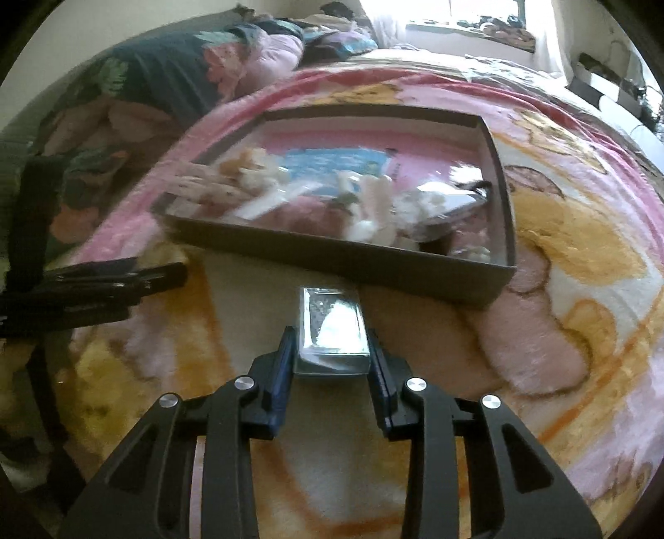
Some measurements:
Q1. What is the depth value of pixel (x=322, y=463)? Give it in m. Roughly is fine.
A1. 0.09 metres

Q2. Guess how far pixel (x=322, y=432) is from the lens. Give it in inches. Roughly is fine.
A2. 4 inches

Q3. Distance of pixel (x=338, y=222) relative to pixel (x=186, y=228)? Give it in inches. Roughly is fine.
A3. 5 inches

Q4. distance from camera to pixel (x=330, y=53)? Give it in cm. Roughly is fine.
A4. 82 centimetres

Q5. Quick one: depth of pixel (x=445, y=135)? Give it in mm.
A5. 240 millimetres

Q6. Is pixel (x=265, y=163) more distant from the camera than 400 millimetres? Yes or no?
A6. no

